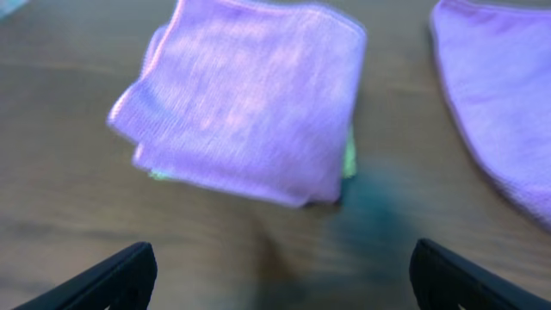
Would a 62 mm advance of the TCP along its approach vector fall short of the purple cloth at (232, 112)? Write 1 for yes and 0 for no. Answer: 1
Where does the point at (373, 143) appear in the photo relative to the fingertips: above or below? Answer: above
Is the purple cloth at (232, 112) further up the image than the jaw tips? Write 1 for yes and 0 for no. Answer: 1
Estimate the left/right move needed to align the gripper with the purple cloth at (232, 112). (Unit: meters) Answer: 0.028 to the left
